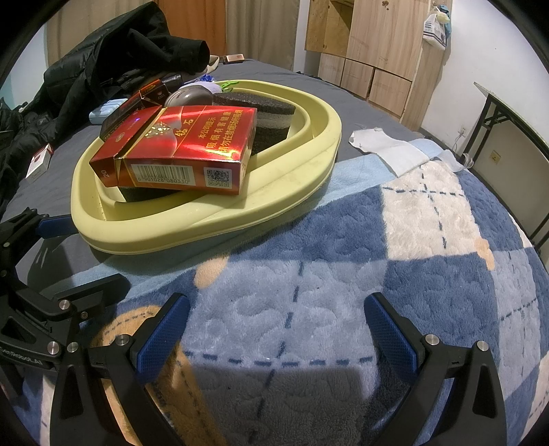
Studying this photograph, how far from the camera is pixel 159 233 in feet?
0.308

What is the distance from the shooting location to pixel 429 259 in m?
0.113

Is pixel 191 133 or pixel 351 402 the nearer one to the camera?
pixel 351 402

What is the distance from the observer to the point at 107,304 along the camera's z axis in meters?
0.093

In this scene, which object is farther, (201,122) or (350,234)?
(350,234)

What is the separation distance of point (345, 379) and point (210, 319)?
7.3cm

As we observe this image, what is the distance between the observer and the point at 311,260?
117 mm

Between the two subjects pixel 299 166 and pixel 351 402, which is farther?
pixel 299 166

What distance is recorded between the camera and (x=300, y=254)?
12.0cm

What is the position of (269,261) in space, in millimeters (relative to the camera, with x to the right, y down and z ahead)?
(-3, 14, 117)

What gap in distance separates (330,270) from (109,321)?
137 millimetres

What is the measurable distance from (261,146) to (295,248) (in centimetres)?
8.1

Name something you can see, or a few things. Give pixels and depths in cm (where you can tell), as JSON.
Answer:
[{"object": "big red cigarette carton", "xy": [185, 151], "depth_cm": 8.6}, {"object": "black jacket", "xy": [113, 62]}, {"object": "small red-white pack", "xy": [38, 161]}, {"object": "pale yellow basin", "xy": [213, 226], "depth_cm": 10.2}]

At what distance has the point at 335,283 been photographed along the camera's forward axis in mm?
110

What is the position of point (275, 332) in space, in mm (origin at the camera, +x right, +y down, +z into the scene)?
(0, 46, 96)

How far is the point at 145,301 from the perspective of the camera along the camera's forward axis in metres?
0.106

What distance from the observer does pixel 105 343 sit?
8.5cm

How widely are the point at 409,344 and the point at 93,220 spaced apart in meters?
0.173
